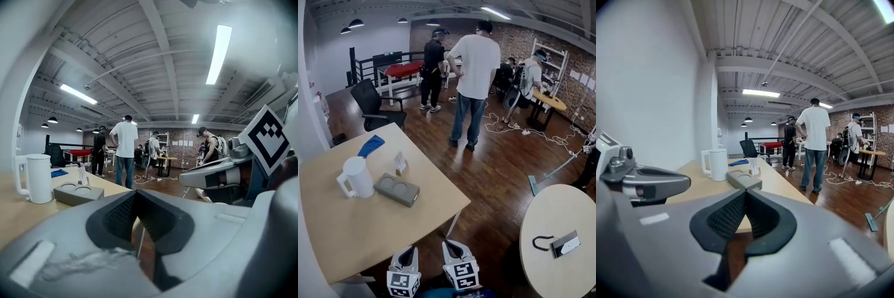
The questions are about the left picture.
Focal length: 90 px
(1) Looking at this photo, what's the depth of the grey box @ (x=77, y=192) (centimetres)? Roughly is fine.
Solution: 30 centimetres or so.
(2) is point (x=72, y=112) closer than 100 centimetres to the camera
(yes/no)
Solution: No
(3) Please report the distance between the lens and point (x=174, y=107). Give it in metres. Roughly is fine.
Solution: About 3.28 metres.
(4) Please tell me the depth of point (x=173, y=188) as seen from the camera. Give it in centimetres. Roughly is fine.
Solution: It's roughly 228 centimetres from the lens.
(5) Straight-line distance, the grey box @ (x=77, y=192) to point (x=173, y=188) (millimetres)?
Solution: It comes to 2396 millimetres.
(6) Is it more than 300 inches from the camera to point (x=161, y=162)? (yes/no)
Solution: No
